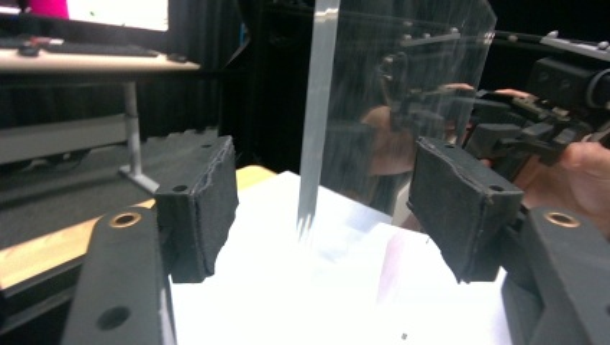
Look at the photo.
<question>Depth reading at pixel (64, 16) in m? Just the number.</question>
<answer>1.35</answer>
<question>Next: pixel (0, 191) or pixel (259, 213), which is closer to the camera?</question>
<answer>pixel (259, 213)</answer>
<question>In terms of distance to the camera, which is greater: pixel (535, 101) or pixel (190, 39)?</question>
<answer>pixel (190, 39)</answer>
